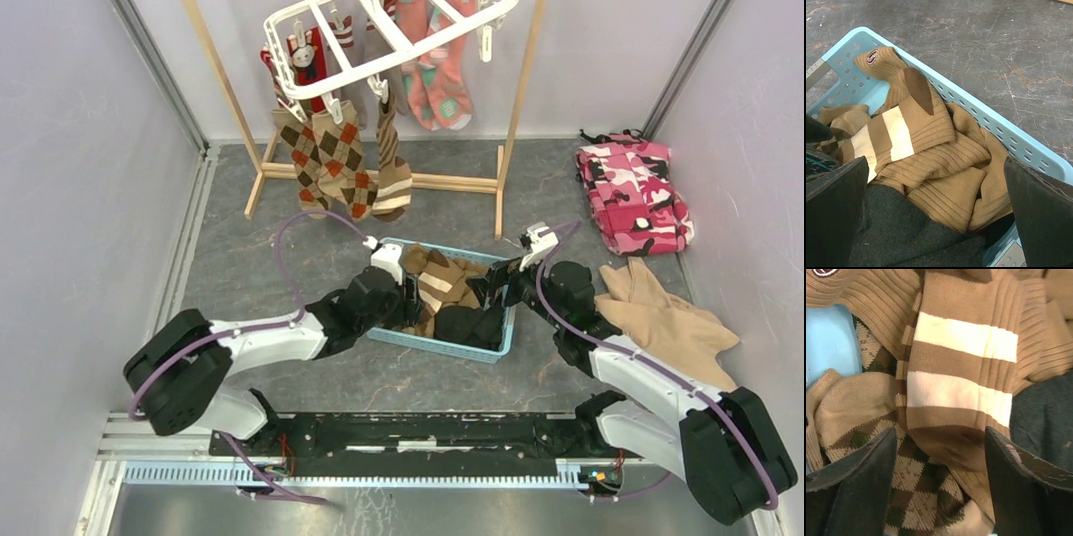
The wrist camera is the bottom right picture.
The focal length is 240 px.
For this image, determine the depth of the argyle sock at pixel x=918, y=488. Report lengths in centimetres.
17.4

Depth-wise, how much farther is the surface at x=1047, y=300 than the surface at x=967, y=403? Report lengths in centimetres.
4.7

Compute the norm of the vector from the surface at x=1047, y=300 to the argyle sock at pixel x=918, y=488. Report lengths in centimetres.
19.1

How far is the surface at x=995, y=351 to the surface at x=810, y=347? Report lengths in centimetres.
13.7

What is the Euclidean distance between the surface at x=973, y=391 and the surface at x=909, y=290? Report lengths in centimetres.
8.3

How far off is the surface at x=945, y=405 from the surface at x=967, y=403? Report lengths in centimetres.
1.5

